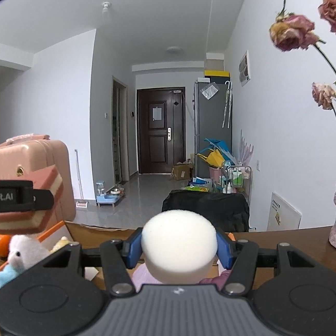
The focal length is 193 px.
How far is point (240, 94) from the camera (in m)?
2.110
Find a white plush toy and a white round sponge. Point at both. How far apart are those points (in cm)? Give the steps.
White plush toy: pixel (24, 252), depth ≈ 18.9 cm
White round sponge: pixel (179, 245), depth ≈ 11.0 cm
Offset across the image ≈ 22.2 cm
Depth offset = 18.9 - 11.0 = 7.9 cm
Total distance = √(offset across the image² + depth offset²) = √(22.2² + 7.9²) = 23.6 cm
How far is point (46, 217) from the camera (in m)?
0.145
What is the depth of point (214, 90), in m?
2.571
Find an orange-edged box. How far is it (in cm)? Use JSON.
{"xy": [52, 231], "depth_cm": 30.0}
